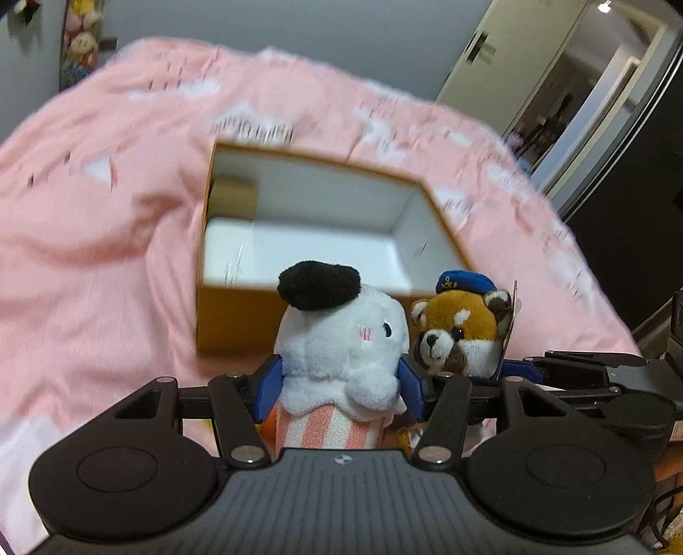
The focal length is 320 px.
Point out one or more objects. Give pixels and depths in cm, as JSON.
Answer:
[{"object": "pink bedspread", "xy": [107, 239], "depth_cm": 24.1}, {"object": "open cardboard box", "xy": [239, 320], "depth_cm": 25.6}, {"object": "red panda plush", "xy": [463, 335], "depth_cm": 17.4}, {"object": "white seal plush", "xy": [342, 342], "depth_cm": 13.2}]

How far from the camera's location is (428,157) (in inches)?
30.63

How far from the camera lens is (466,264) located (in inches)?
14.51

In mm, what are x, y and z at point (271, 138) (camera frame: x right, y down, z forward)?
(-123, -258, 513)

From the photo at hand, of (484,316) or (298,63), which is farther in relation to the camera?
(298,63)

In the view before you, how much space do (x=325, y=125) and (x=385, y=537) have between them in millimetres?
627

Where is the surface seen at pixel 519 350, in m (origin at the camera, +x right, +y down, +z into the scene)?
(0.218, 0.081, 0.340)

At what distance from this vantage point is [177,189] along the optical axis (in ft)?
1.15

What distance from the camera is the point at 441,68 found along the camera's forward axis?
178.0 cm

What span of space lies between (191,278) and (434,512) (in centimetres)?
34.0

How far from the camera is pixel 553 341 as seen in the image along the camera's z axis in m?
0.32

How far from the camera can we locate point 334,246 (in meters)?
0.45

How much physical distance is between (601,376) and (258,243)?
39.4 cm

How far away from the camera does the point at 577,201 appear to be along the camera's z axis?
169.1 centimetres

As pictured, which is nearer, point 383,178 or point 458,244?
point 458,244

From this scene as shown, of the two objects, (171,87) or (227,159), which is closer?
(227,159)

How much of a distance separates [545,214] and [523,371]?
0.87 meters

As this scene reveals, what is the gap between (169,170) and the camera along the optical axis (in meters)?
0.34
